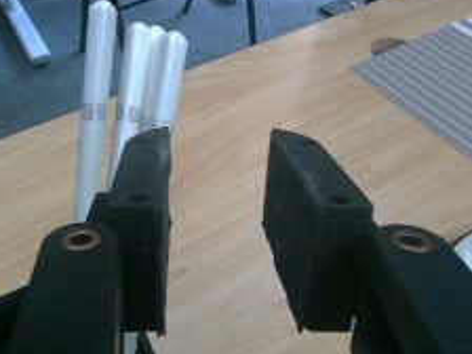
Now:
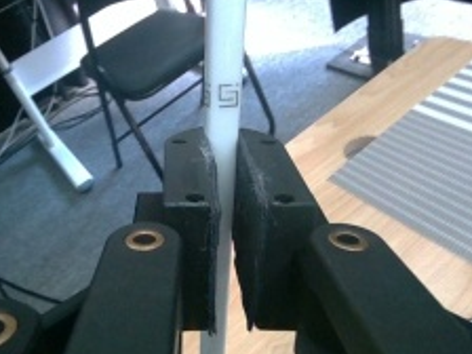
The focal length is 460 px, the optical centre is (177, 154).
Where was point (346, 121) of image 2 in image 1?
[376, 19]
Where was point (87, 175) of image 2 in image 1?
[45, 51]
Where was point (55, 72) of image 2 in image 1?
out of view
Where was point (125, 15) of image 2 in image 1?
out of view
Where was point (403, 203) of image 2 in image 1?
[428, 107]
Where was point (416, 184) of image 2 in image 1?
[444, 93]
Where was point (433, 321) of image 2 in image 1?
on the gripper
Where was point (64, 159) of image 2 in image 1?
[23, 27]
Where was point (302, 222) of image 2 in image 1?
on the gripper
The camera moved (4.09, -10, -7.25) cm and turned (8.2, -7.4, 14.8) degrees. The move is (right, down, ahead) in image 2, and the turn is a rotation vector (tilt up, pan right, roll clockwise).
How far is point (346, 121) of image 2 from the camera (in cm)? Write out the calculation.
In image 1: (376, 19)
Lens distortion: small
Without the rotation = (376, 19) rotated by (-8.2, 7.4, -14.8) degrees = (406, 27)
Shift in y = 27 - 121 = -94 px
Pixels from centre = 27 - 154 = -127 px
Depth = (focal length × move down - pixels from centre × move ahead) / shift = (460 × (-10) - (-127) × (-7.25)) / (-94) = (-4600 - 920.75) / (-94) = -5520.75 / (-94) = 58.7 cm
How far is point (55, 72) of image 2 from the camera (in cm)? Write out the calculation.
In image 1: out of view, so can't triangulate
Depth ≈ 178.4 cm
